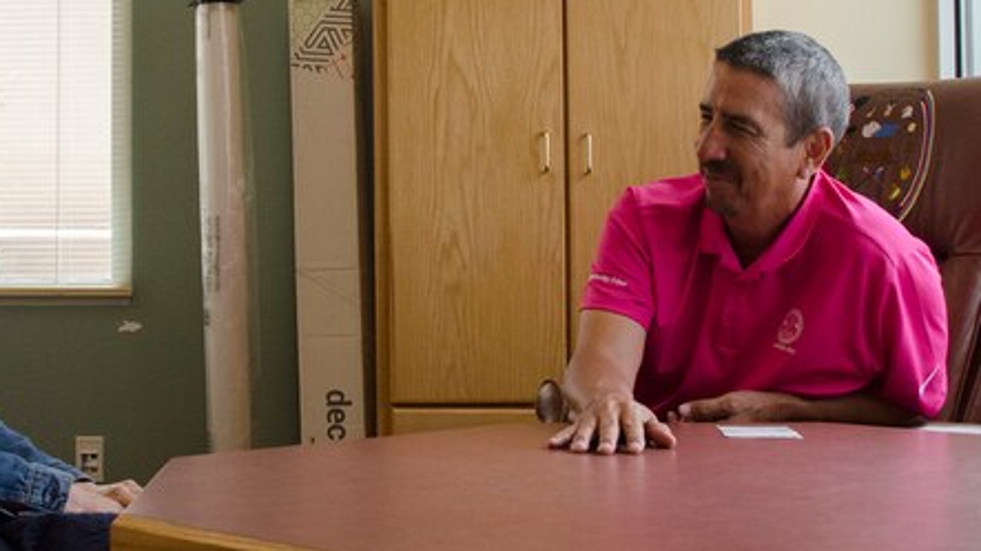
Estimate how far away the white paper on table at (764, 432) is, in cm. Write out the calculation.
Endpoints: (719, 431), (798, 432)
True size ≈ 9.4 cm
Size in pixels = √((798 − 719)² + (432 − 431)²) = 79 px
Focal length ≈ 1290 px
Depth = focal length × true size / size in pixels = 1290 × 9.4 / 79 = 153.5 cm
